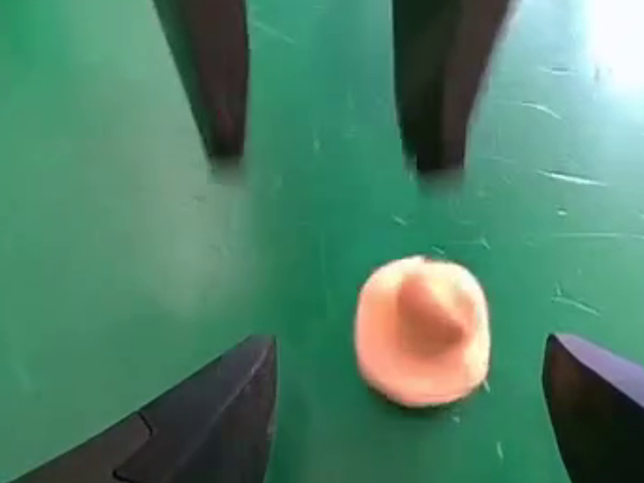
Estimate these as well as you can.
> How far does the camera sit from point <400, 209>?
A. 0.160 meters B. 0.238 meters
A.
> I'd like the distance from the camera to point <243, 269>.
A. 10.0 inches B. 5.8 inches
B.
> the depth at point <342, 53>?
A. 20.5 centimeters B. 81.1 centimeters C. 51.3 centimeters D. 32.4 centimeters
A.
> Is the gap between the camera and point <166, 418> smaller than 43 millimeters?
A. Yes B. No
B.
